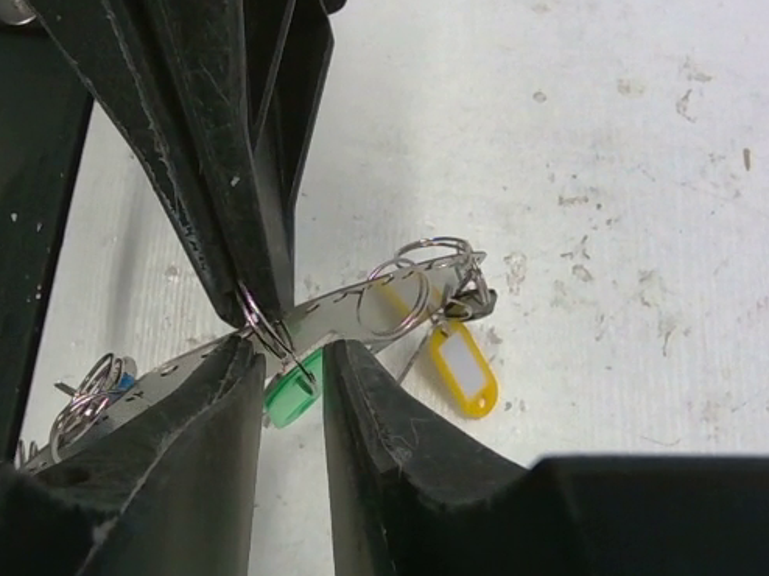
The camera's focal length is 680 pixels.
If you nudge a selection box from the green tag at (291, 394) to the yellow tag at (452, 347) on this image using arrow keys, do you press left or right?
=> right
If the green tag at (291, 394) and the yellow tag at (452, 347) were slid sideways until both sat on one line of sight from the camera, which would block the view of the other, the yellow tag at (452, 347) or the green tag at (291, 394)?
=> the green tag
